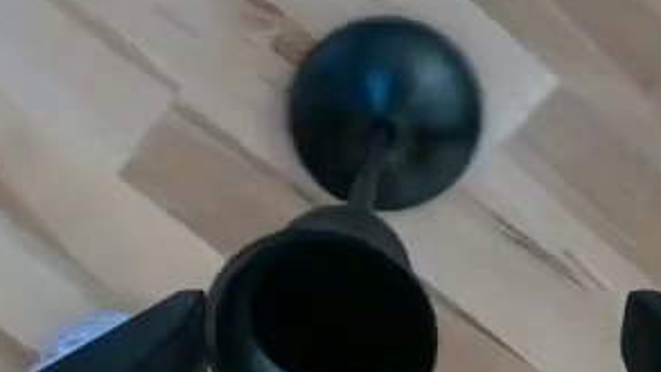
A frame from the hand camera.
Q: What's the distance to the candlestick located at [344, 251] from the camera position?
A: Somewhere near 0.104 meters.
Q: I'd like the distance from the camera to pixel [364, 242].
A: The camera is 0.101 meters from pixel [364, 242].
Q: Please tell me the depth of pixel [43, 75] as seen from the camera.
A: Looks like 0.274 meters.
Q: Please report the distance between the lens and pixel [145, 246].
A: 0.289 meters.
Q: is pixel [156, 330] nearer to camera compared to pixel [262, 7]
A: Yes.
Q: Let me know the depth of pixel [14, 129].
A: 0.281 meters from the camera.
